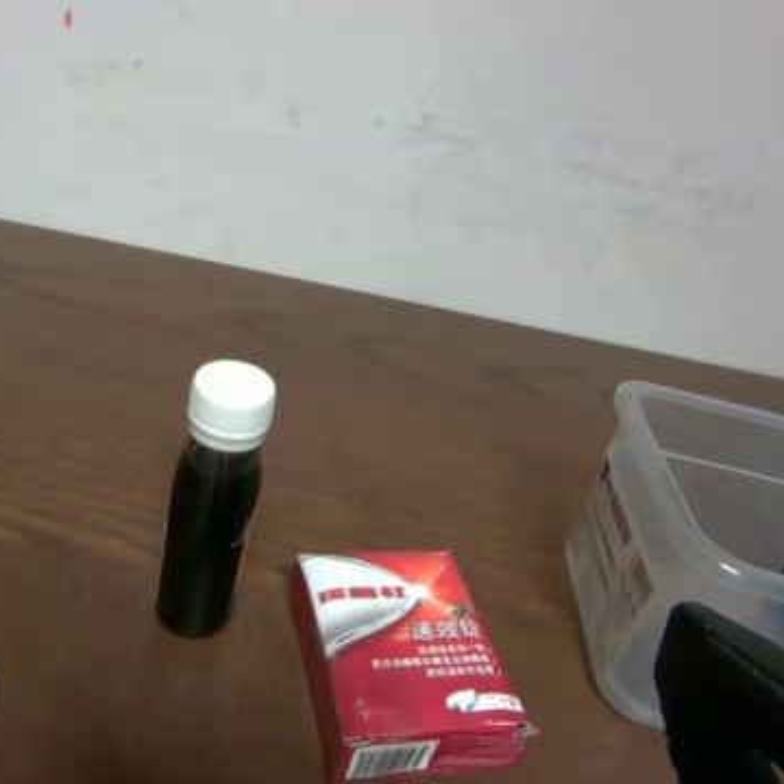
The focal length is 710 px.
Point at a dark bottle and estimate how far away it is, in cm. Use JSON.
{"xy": [216, 491], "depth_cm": 25.2}
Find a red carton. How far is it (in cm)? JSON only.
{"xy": [419, 708], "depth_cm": 24.0}
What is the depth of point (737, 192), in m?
0.54
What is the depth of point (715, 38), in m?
0.49
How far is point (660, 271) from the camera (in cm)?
57.6
